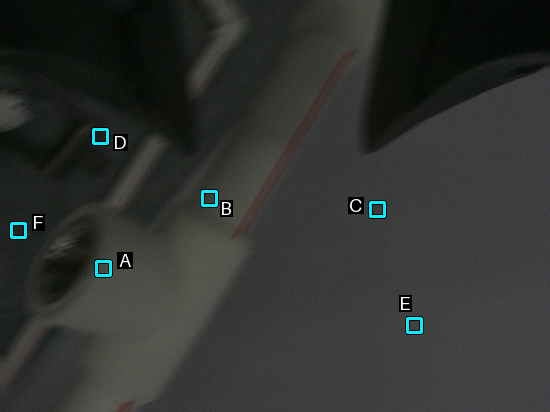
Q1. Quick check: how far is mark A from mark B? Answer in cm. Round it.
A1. Roughly 4 cm in a straight line.

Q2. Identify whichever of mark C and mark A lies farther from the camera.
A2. mark C

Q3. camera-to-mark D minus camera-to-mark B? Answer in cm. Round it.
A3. 34 cm.

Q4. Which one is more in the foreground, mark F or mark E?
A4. That would be mark E.

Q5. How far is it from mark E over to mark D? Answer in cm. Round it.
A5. Close to 43 cm.

